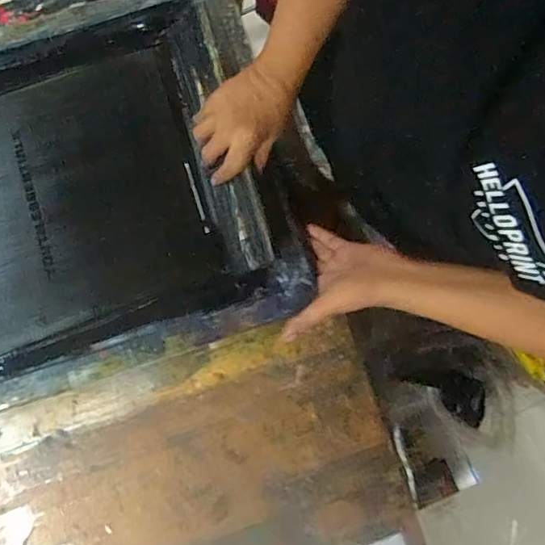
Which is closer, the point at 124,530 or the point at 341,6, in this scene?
the point at 341,6

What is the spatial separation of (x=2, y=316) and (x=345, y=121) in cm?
52.3

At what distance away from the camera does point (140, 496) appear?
61.1 cm

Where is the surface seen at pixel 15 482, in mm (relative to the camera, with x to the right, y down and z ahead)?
(-307, 245, 586)

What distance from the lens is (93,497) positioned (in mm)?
600

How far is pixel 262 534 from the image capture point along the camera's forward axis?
0.636 metres

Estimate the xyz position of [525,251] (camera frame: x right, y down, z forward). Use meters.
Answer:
(0.138, -0.015, 0.289)

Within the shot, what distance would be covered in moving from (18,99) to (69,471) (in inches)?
18.52

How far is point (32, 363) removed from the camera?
572 mm

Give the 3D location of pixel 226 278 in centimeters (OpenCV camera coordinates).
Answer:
(-6.0, 0.5, 61.0)

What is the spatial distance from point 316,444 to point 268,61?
46.1 cm

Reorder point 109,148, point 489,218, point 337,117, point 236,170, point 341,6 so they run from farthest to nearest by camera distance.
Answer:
point 337,117
point 109,148
point 236,170
point 341,6
point 489,218

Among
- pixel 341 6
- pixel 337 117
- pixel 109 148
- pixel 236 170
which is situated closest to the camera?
pixel 341 6

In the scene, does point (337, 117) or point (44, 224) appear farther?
point (337, 117)

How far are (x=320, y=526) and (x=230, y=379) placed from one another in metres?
0.198

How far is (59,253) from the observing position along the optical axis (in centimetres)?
58.9

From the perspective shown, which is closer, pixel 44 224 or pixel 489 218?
pixel 489 218

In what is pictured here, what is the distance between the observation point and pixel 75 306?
58.8 cm

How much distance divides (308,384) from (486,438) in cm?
96.5

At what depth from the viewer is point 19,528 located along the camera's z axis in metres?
0.588

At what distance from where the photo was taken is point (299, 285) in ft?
1.916

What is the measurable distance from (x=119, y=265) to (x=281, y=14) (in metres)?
0.359

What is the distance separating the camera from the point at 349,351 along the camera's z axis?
0.654m
